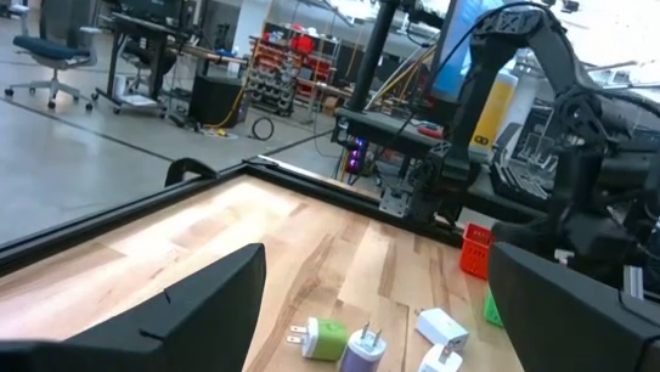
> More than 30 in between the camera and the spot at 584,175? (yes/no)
No
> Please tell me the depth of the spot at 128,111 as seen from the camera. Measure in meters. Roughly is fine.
4.29
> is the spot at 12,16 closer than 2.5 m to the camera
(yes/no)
No
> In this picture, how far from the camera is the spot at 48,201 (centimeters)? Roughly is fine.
214
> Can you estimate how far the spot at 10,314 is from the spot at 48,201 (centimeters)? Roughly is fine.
222
